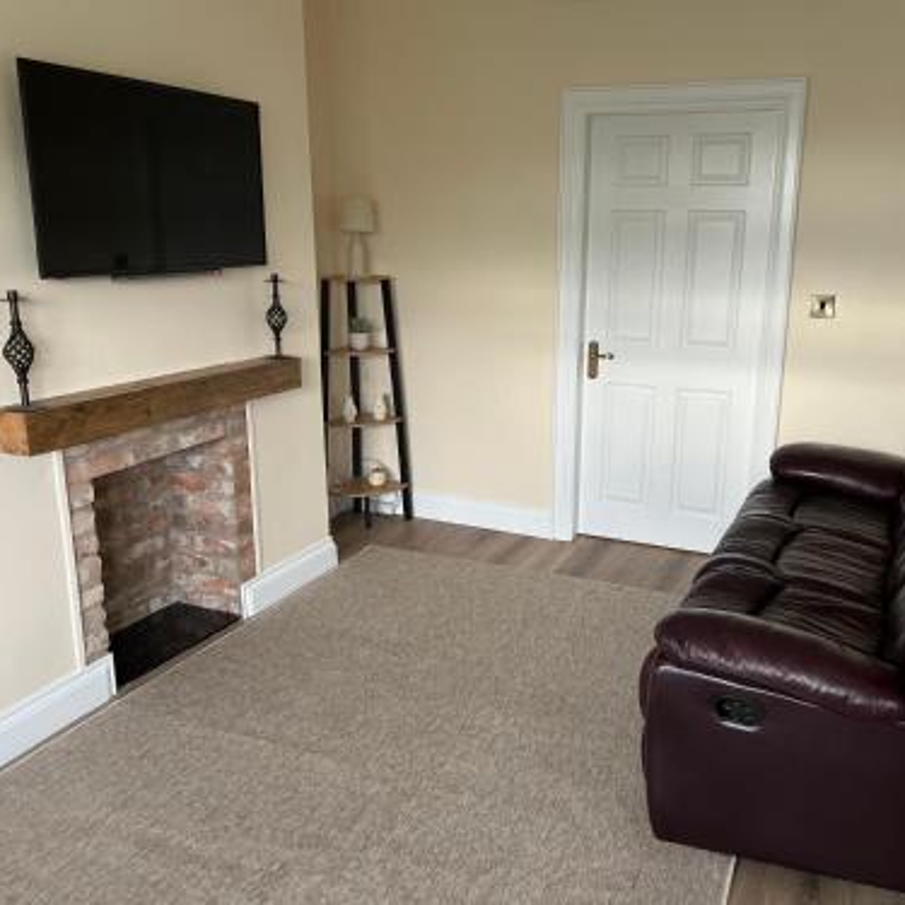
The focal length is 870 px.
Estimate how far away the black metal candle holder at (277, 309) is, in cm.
348.8
